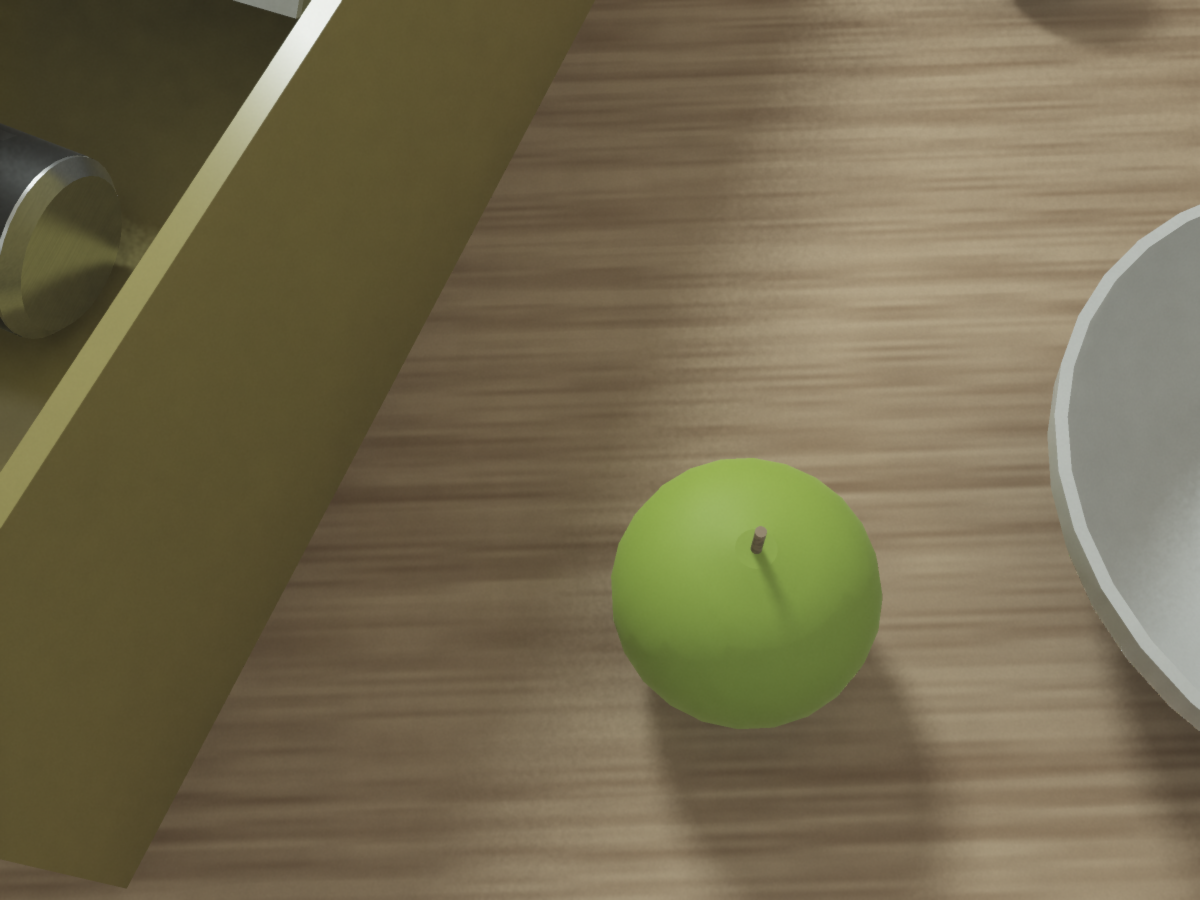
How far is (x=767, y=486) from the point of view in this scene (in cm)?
26.5

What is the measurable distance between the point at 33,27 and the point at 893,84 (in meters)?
0.29

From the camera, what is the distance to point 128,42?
1.297ft

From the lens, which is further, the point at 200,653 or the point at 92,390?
the point at 200,653

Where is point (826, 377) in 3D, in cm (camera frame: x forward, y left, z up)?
(33.9, -6.5, 2.1)

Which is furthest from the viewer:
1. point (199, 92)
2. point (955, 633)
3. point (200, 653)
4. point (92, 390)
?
point (199, 92)

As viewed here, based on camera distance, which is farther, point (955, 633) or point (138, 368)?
point (955, 633)

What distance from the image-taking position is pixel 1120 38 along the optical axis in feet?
1.28

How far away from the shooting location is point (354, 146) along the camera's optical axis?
26.9 centimetres

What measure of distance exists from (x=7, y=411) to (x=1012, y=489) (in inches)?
11.11

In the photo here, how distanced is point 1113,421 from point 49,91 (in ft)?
1.12

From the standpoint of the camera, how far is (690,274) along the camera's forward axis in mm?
354

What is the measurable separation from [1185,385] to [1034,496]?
52 mm

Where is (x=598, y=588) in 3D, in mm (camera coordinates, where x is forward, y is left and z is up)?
(313, 0, -37)

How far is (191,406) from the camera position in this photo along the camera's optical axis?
0.24 m

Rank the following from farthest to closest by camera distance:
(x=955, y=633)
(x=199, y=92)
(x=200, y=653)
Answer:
(x=199, y=92) > (x=955, y=633) > (x=200, y=653)

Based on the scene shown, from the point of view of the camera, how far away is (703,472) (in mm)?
273

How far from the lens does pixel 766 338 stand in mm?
344

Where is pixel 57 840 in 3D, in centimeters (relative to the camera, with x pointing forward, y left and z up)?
(24.5, 11.2, -8.1)

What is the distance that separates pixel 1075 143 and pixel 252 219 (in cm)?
26.2

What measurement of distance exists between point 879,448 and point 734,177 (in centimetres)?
10.0

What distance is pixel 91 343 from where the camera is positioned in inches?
8.23

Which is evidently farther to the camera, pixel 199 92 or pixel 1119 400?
pixel 199 92
